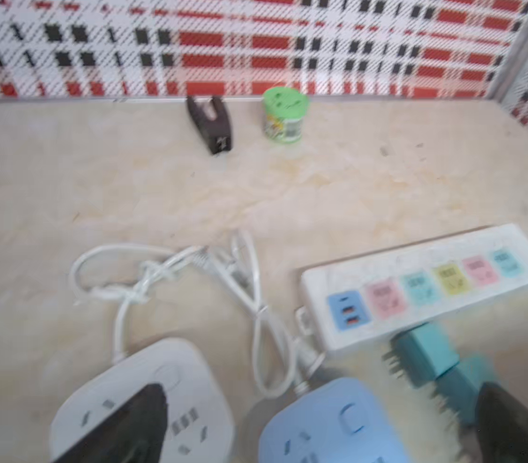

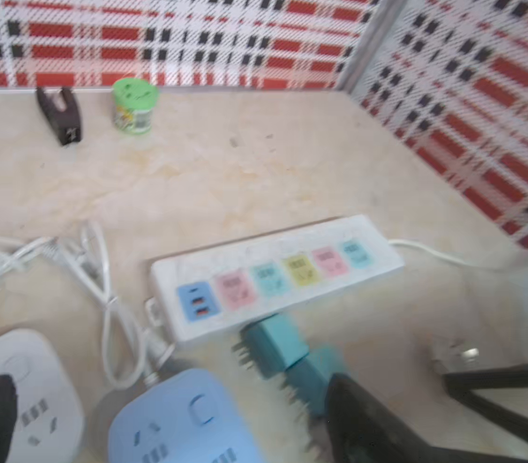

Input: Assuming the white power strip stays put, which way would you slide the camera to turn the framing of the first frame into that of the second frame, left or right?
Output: right
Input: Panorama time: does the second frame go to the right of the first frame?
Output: yes
